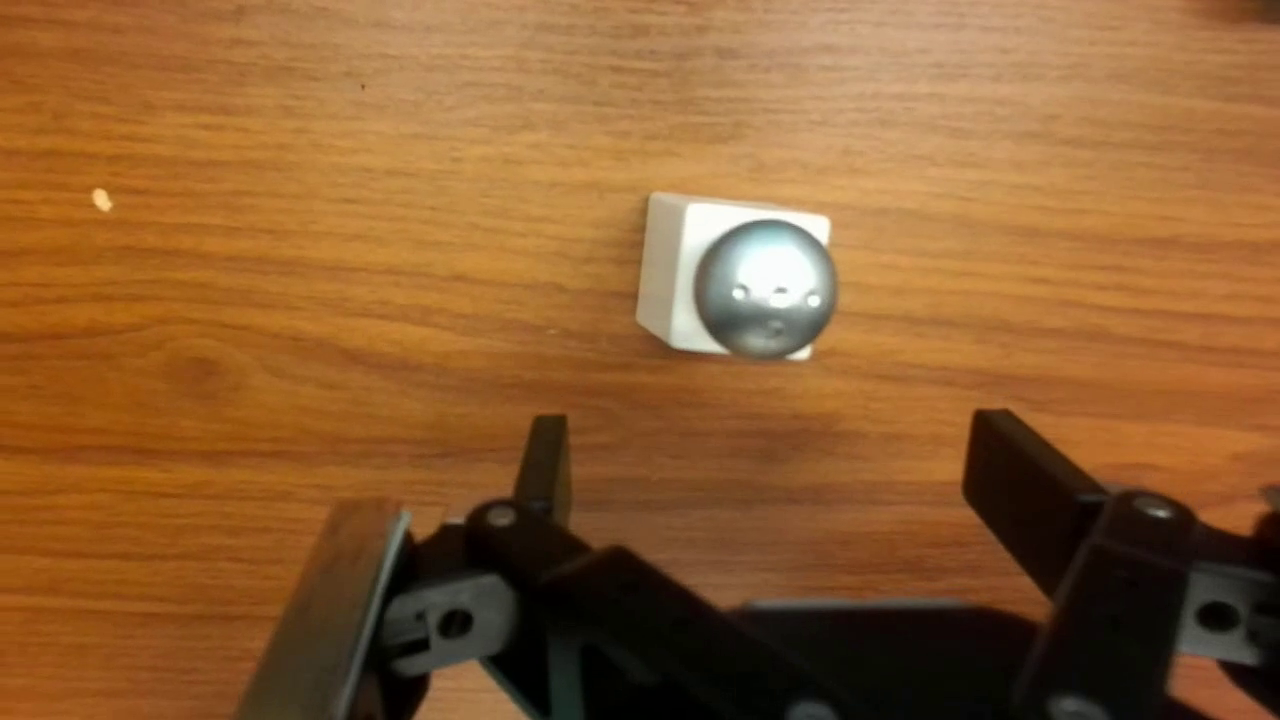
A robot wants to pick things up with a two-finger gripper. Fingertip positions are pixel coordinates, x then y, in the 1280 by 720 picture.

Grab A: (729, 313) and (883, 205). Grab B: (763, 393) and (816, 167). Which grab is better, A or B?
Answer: B

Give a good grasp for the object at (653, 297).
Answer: [[620, 263], [846, 291]]

